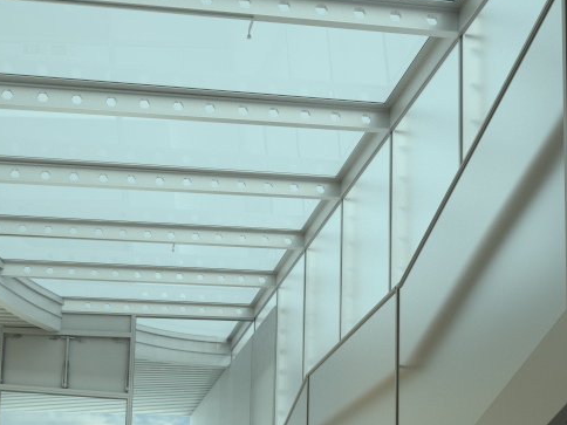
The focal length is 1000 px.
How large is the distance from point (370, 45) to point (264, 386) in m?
6.96

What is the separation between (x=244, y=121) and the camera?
981 centimetres

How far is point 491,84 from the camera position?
7785 mm

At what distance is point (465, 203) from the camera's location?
11.8 feet

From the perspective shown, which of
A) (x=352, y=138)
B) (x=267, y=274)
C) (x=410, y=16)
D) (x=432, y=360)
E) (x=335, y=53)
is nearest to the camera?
(x=432, y=360)

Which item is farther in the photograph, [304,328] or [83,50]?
[304,328]

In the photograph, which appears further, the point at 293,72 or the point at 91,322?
the point at 91,322

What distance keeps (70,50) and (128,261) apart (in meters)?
5.56

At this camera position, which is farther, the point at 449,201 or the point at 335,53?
the point at 335,53

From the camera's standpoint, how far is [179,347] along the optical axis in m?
15.9

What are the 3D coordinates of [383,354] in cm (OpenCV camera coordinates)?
(43, 59, 427)

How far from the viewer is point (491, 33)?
7938 mm

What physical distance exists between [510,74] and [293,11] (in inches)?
201

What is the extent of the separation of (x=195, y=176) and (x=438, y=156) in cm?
350

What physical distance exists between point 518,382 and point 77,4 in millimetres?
5800

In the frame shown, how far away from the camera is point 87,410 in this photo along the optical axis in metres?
15.1

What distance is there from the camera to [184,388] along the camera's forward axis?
1562cm

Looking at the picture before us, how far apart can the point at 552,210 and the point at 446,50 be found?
605 centimetres

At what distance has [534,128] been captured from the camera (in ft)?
10.3

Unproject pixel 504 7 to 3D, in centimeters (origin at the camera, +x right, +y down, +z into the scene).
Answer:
(158, -139, 777)

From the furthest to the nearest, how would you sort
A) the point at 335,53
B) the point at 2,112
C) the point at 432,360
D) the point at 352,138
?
1. the point at 352,138
2. the point at 2,112
3. the point at 335,53
4. the point at 432,360

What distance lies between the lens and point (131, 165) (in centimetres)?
1117

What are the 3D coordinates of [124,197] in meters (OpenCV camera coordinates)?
(-1.84, -0.14, 12.01)
